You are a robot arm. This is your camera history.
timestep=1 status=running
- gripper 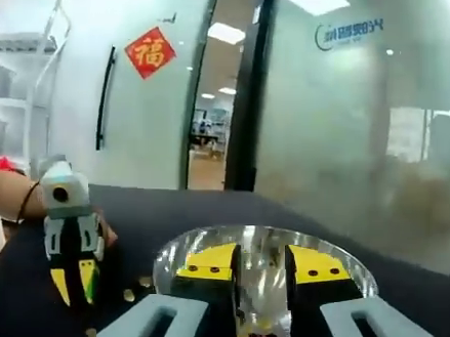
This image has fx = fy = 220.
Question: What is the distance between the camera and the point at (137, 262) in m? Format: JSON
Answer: {"answer_m": 0.290}

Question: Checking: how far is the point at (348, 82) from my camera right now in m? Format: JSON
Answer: {"answer_m": 0.467}

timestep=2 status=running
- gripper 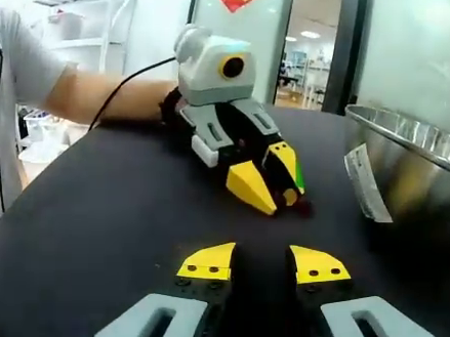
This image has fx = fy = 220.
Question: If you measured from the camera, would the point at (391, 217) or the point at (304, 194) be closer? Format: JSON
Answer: {"answer": "point at (391, 217)"}

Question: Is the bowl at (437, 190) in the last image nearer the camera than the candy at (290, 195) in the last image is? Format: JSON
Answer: {"answer": true}

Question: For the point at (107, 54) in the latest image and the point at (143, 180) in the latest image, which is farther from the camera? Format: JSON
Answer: {"answer": "point at (107, 54) in the latest image"}

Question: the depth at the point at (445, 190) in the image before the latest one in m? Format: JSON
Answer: {"answer_m": 0.263}

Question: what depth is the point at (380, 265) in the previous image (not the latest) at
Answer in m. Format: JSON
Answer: {"answer_m": 0.310}

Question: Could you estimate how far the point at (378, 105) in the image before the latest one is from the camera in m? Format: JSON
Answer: {"answer_m": 0.399}

